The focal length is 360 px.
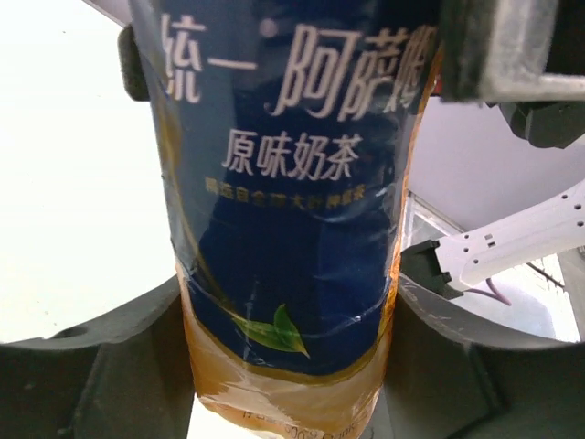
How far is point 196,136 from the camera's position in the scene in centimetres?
6.3

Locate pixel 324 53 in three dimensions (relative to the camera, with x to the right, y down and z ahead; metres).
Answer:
(0.004, -0.025, 0.054)

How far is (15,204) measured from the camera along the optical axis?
0.397 m

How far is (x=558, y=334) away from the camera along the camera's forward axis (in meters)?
0.780

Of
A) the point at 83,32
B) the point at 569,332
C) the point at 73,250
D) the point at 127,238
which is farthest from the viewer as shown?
the point at 569,332

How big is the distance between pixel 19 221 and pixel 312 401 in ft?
1.416

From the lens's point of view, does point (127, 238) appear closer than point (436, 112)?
Yes

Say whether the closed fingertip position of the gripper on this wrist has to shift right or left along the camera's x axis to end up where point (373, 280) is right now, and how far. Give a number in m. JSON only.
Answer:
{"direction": "right", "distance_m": 0.019}

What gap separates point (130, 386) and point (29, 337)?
36.4 centimetres

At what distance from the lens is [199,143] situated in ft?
0.207

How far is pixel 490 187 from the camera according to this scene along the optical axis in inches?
28.35

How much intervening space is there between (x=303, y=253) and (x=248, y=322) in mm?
24

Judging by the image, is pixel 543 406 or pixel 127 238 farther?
pixel 127 238

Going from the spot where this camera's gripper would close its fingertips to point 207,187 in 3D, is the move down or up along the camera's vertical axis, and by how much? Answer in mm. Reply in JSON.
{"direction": "up", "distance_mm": 24}

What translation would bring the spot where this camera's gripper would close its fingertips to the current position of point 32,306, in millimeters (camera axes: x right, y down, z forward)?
(-263, 67, 206)

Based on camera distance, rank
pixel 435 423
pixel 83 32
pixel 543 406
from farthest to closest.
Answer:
1. pixel 83 32
2. pixel 435 423
3. pixel 543 406

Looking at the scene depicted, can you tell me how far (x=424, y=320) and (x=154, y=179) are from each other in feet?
1.583

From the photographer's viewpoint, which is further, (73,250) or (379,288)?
(73,250)

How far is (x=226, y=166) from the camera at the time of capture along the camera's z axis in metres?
0.064

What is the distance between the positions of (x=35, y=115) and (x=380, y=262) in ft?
1.796

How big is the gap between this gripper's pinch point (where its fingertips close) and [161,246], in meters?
0.348

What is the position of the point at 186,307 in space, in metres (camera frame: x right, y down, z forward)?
(-0.028, 0.022, 0.093)

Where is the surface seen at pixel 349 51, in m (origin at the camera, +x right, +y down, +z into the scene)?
(0.008, -0.026, 0.054)

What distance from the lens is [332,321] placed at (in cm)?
8.0

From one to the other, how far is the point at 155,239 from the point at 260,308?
41.3 centimetres

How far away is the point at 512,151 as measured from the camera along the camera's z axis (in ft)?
2.147

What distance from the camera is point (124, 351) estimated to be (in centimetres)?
6.6
